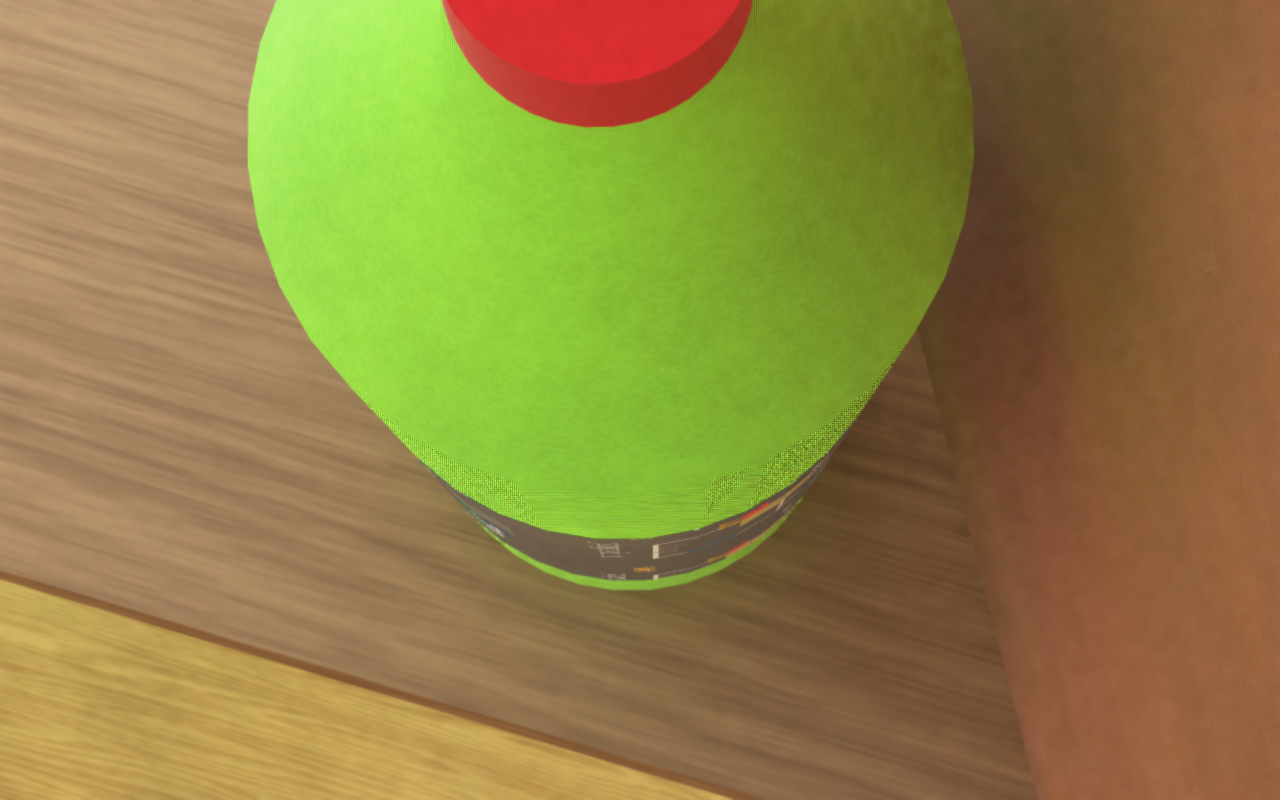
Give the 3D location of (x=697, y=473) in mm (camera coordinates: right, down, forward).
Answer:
(7, 9, 285)

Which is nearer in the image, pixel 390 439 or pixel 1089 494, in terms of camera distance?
pixel 1089 494

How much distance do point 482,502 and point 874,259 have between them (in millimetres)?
103

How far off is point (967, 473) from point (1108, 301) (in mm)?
169

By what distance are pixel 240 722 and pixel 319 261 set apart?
95.0 centimetres

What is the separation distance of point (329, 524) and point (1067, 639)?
0.169 m

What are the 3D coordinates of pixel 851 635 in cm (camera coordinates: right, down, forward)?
(4.5, 5.0, 51.6)

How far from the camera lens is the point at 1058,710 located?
1.505 ft

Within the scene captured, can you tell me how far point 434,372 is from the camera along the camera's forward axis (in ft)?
0.904

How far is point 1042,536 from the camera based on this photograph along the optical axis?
0.431m

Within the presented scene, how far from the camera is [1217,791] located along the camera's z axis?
0.340 metres

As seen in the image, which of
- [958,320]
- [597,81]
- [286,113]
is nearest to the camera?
[597,81]

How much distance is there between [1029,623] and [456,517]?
5.00 inches

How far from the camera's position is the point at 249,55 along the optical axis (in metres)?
0.533

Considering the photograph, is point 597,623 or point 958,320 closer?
point 958,320

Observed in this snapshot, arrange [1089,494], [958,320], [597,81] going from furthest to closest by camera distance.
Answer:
[958,320] > [1089,494] > [597,81]

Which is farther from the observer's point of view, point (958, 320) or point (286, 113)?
point (958, 320)

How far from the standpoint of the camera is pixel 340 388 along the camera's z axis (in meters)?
0.523

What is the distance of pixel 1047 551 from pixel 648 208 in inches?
8.04

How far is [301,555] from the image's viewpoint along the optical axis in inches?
20.42

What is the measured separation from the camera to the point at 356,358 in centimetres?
28.4

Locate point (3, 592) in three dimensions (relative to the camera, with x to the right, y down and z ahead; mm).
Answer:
(-318, 96, 1208)

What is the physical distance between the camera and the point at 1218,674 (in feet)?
1.060
